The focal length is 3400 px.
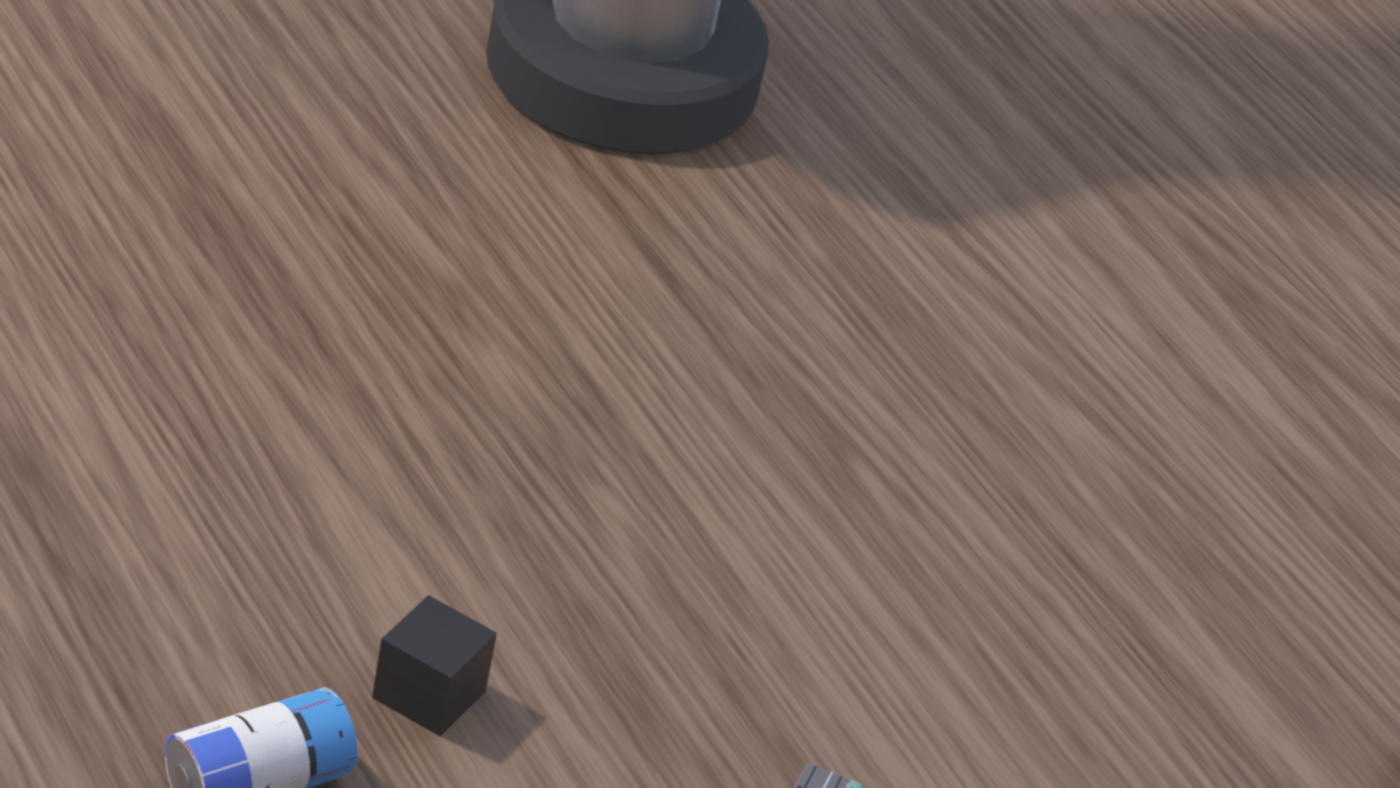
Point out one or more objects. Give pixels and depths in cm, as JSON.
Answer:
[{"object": "battery", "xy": [267, 746], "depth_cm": 120.9}]

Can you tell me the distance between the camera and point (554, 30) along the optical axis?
158.2 centimetres

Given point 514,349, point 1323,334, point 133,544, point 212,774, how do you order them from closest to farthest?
point 212,774 < point 133,544 < point 514,349 < point 1323,334

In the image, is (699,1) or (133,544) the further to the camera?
(699,1)

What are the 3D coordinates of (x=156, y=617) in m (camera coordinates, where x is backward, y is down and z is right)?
(-1.292, 0.085, -0.206)

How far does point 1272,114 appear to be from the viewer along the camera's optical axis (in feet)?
5.577

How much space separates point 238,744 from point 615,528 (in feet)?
0.740

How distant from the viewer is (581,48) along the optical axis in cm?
157.5

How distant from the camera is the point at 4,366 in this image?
54.62 inches

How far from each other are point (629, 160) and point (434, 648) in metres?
0.378

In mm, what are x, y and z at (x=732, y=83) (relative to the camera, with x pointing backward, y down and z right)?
(-1577, -144, 15)

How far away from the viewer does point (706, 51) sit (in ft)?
5.219

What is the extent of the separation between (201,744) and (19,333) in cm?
27.3

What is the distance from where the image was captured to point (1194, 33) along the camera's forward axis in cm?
174.6

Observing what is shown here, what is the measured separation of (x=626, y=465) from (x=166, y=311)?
0.675 feet

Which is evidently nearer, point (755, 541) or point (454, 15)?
point (755, 541)

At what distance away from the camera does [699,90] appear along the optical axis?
5.137ft

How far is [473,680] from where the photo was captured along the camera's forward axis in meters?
1.274
